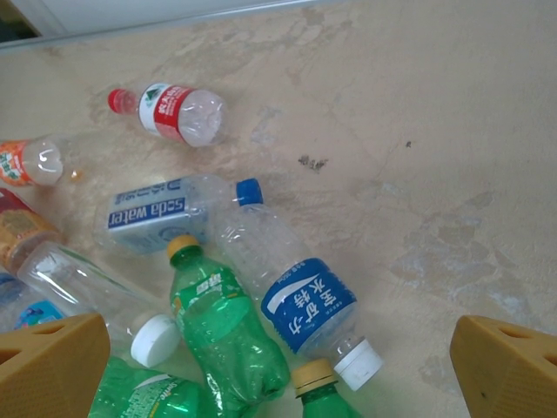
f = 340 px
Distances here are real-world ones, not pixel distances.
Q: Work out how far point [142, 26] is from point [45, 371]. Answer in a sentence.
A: It's about 0.623 m.
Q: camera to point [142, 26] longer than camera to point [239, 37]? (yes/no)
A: yes
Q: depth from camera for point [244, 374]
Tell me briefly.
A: 0.236 m, roughly.
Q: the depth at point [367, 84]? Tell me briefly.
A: Depth: 0.398 m.
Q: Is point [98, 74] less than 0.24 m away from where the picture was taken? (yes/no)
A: no
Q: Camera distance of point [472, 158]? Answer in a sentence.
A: It's about 0.327 m away.
